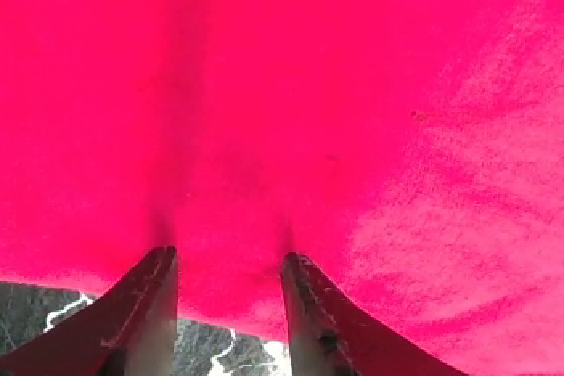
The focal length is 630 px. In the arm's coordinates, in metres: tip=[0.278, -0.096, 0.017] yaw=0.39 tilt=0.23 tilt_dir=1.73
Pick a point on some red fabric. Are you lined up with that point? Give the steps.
Red fabric: pixel (420, 40)
Where the gripper would land: (229, 253)
Gap right in the picture ≈ 0.038 m
Gap up in the picture ≈ 0.055 m
Picture right, in the arm's axes = (cos(yaw), sin(yaw)) = (cos(0.39), sin(0.39)) = (0.925, 0.380)
Picture up, in the arm's axes = (-sin(yaw), cos(yaw)) = (-0.380, 0.925)
Move = gap right × picture right + gap up × picture up = 0.038 × (0.925, 0.380) + 0.055 × (-0.380, 0.925) = (0.014, 0.065) m
Goal = tip + move = (0.278, -0.096) + (0.014, 0.065) = (0.292, -0.031) m
Length of the move = √(0.014² + 0.065²) = 0.066 m
Lined up (within 0.02 m)? 0.066 ≥ 0.02, so no
